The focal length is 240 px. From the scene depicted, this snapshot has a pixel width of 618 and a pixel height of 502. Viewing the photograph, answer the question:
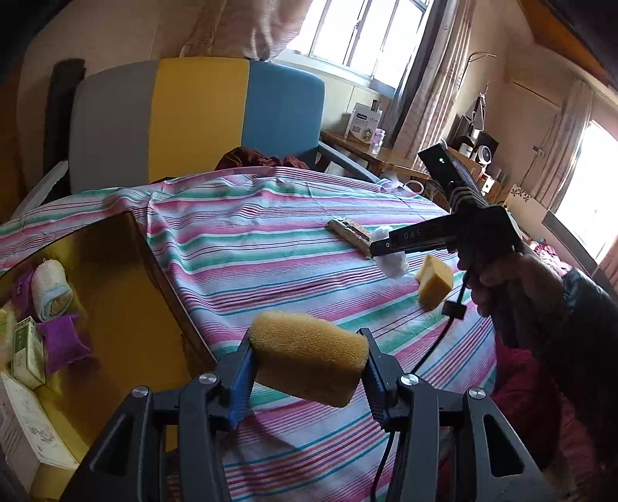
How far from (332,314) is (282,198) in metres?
0.279

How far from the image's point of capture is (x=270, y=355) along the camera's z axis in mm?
100

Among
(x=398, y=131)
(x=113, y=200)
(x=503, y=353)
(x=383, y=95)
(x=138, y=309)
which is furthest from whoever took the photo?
(x=398, y=131)

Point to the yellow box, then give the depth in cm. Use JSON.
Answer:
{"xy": [128, 293], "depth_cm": 21.3}

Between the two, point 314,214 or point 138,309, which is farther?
point 314,214

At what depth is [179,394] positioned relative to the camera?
6.8 centimetres

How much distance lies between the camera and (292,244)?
359 millimetres

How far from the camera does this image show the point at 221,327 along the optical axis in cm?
20.7

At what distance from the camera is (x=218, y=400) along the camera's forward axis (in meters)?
0.069

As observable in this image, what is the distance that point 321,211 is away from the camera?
46.9 centimetres

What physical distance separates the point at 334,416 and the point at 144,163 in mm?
981

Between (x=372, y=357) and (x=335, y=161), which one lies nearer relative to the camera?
(x=372, y=357)

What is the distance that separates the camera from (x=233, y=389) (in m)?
0.072

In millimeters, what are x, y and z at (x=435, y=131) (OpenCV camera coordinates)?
(970, -1053, 1372)

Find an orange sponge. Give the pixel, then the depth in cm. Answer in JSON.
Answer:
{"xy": [306, 363], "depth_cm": 9.8}

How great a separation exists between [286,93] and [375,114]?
0.552 metres

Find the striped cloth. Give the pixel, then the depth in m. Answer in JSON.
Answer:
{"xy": [270, 247], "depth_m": 0.340}

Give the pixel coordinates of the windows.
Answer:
(359,34)

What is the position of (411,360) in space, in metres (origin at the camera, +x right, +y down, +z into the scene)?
(0.122, 0.106, 0.245)

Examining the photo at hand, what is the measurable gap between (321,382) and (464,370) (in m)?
0.264

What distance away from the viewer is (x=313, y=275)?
31.7cm
